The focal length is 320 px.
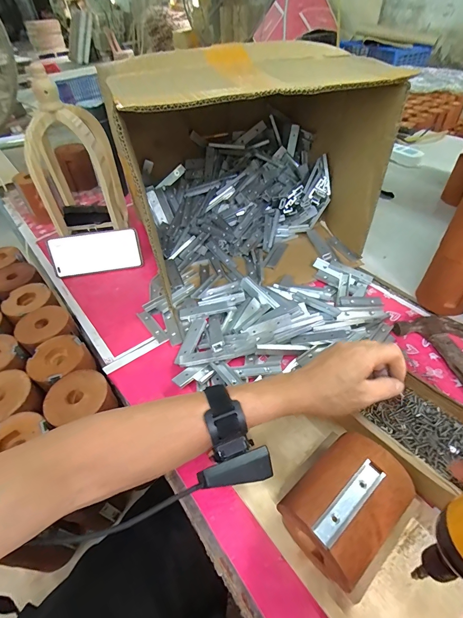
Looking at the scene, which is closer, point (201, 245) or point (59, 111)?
point (59, 111)

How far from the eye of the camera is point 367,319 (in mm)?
489

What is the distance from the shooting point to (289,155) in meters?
0.689

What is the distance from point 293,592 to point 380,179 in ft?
1.736

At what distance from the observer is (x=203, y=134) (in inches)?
27.08

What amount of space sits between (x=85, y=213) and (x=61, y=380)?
14.32 inches

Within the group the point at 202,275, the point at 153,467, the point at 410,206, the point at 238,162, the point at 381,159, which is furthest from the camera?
the point at 410,206

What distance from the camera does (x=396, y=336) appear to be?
0.481 meters

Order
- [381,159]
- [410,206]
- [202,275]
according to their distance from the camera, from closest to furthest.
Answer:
1. [381,159]
2. [202,275]
3. [410,206]

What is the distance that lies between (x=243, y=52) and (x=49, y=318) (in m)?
0.492

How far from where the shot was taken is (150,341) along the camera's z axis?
0.496 m

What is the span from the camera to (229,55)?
18.13 inches

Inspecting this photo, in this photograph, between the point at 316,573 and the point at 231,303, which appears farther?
the point at 231,303

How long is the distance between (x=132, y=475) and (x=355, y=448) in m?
0.200

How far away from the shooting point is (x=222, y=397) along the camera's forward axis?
301 millimetres

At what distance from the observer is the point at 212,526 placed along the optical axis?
1.066ft

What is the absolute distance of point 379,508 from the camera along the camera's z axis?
26.1 cm

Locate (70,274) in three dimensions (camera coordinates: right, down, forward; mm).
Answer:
(-313, -66, 613)

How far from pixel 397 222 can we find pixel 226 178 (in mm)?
397

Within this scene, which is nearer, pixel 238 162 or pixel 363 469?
pixel 363 469

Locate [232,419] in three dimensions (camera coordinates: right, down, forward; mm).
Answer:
(1, 102, 292)

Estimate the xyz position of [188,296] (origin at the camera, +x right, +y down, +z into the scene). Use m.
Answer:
(-0.073, -0.021, 0.545)

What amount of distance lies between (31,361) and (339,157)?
61.9 cm
